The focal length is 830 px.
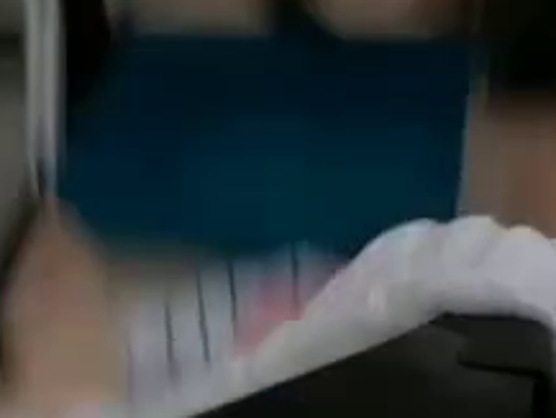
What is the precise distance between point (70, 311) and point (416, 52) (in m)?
0.30

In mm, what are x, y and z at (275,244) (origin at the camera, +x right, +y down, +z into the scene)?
(1, 23, 554)

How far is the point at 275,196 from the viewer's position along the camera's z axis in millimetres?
608

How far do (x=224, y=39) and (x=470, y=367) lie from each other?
60.1cm

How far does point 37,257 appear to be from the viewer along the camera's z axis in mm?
609

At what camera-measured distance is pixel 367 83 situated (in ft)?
2.12

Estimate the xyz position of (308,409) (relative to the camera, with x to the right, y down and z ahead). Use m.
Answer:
(0.002, 0.014, 0.058)

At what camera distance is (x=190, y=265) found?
0.58 metres

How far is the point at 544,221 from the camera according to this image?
0.58 meters

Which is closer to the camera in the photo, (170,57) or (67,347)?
(67,347)

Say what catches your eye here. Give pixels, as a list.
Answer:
- white cloth [475, 275]

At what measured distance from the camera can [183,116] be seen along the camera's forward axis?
670mm

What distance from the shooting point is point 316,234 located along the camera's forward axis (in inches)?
22.04

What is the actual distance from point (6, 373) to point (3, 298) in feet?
0.19

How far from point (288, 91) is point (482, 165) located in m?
0.17

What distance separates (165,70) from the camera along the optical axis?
0.67 m

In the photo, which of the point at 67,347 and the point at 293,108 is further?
the point at 293,108
